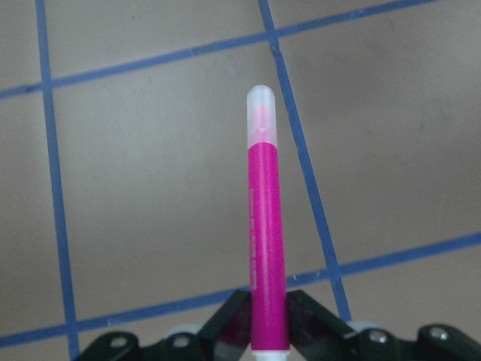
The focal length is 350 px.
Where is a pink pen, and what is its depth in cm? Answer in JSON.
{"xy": [269, 331], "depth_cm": 13.9}
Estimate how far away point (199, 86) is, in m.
0.353
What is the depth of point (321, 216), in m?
0.318
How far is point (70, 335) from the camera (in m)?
0.312
